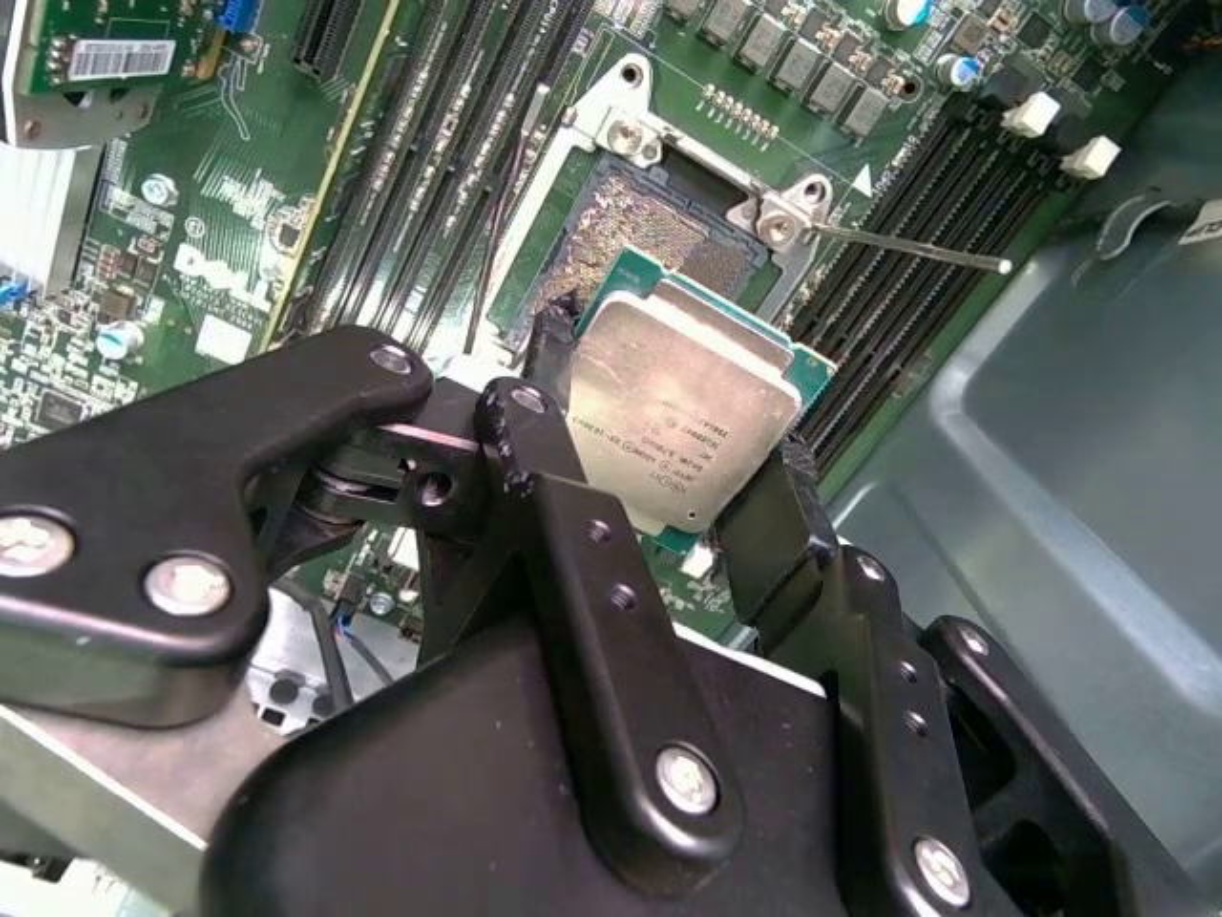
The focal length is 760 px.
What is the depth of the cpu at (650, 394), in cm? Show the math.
Real size ≈ 4.2 cm
Endpoints: (573, 349), (763, 460)
Size in pixels = √((763 - 573)² + (460 - 349)²) = 220 px
Depth = focal length · real size / size in pixels = 760 · 4.2 / 220 = 14.5 cm
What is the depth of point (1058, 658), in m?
0.15
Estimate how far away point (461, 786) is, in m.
0.06
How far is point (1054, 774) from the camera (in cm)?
9.5
